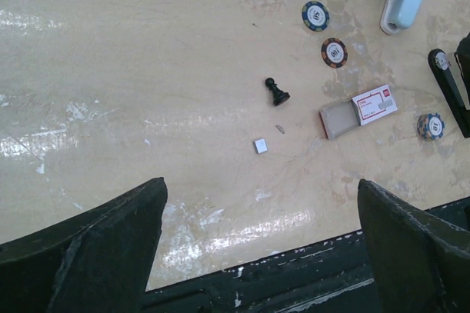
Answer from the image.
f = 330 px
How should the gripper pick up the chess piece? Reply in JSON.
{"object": "chess piece", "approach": "from above", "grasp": "close the jaws across its narrow body", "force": "gentle", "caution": "it is lying on its side and may roll"}

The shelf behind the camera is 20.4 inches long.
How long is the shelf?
20.4 inches

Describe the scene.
A worn, pale tabletop is seen from above, with two dark gripper fingers at the bottom of the view. Small items are scattered mostly towards the right, including poker chips, a dark chess piece, a small white block and a partly open box. Much of the left side of the table is empty.

How far forward along the gripper's pointing direction does the black pawn at pixel 278,91 sit relative to the gripper's fingertips?
around 20.5 cm

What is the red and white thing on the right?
It is a small, partly open box with a grey tray sliding out of it.

